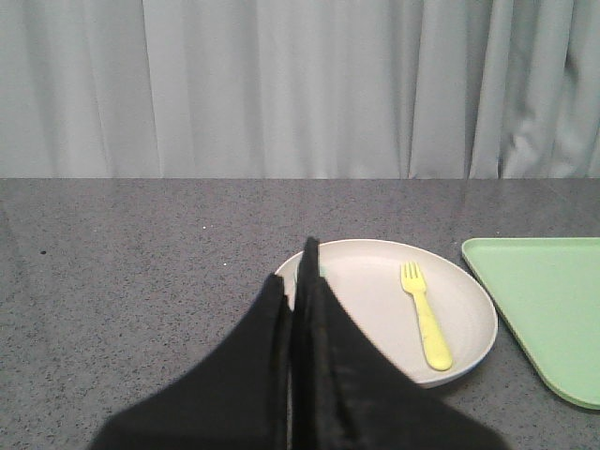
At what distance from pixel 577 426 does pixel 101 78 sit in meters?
0.747

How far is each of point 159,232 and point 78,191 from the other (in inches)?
8.42

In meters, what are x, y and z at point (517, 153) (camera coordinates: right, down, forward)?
(0.383, -0.090, 0.816)

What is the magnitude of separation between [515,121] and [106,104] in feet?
2.248

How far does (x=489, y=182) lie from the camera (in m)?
0.813

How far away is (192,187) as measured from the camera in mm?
776

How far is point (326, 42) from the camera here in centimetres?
72.4

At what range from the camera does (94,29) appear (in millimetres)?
702

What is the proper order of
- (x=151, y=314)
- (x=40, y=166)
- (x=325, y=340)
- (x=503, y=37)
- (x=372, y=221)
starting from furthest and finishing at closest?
(x=40, y=166), (x=503, y=37), (x=372, y=221), (x=151, y=314), (x=325, y=340)

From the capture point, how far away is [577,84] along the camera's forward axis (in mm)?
766

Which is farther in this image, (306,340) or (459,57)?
(459,57)

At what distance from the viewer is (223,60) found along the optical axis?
727 millimetres

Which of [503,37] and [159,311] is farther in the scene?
[503,37]

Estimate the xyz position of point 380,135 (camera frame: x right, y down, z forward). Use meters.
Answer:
(0.136, -0.118, 0.788)

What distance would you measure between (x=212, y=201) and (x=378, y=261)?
30.1 centimetres

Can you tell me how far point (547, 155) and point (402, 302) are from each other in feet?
1.620

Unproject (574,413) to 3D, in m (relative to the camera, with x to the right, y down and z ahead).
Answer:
(0.222, 0.171, 0.376)

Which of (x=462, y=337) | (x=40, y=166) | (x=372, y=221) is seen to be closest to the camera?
(x=462, y=337)

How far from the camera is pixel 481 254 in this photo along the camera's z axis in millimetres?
588

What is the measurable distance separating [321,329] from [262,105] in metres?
0.702

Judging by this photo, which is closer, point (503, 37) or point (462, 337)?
point (462, 337)

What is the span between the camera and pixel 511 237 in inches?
24.99

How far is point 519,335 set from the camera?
443mm
